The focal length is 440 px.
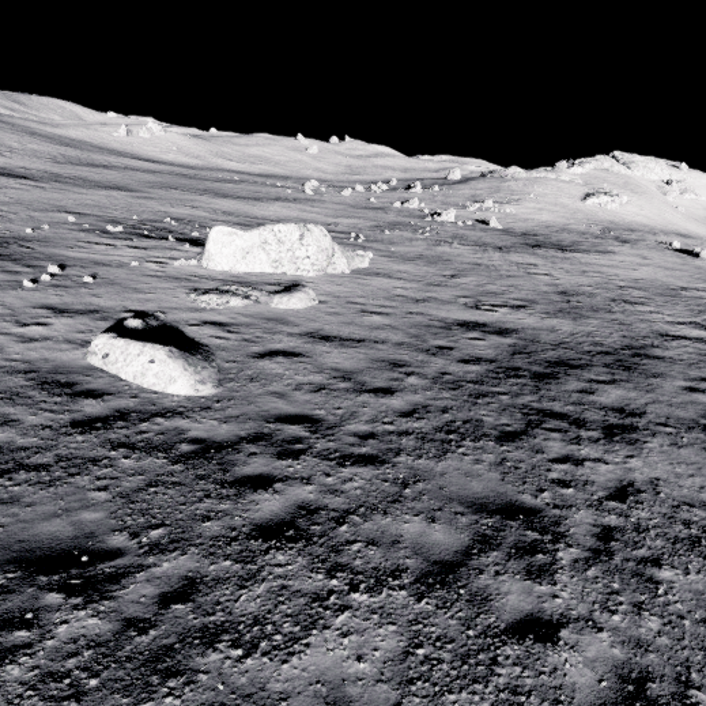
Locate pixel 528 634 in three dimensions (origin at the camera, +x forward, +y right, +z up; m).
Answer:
(4.75, 1.94, -3.09)

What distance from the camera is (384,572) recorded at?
211 inches

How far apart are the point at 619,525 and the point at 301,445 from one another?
529 centimetres

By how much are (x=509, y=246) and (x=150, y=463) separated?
36.6 meters

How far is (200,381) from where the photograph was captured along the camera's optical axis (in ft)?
30.3

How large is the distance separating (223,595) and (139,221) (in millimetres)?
25490

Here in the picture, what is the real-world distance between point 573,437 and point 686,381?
24.0ft

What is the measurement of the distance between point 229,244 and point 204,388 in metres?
10.2

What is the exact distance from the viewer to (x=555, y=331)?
55.4 ft

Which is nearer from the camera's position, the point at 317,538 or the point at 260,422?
the point at 317,538

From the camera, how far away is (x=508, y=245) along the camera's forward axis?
38072 mm

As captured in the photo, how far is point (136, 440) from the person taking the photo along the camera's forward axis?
7.43 meters

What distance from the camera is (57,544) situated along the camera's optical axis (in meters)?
5.35

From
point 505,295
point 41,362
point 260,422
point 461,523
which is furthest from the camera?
point 505,295

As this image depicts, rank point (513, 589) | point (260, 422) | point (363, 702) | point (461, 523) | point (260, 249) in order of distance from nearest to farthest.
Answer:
point (363, 702), point (513, 589), point (461, 523), point (260, 422), point (260, 249)

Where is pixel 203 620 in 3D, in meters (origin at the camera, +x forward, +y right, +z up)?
(4.61, -1.50, -2.71)

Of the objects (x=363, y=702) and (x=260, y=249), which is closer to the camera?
(x=363, y=702)

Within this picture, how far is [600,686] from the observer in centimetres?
429

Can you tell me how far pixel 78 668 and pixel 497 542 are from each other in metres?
4.82

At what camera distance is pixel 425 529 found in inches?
239

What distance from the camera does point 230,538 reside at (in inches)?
223

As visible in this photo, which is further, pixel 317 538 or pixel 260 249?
pixel 260 249

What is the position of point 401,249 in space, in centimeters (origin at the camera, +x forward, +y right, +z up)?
(3077, 357, 745)
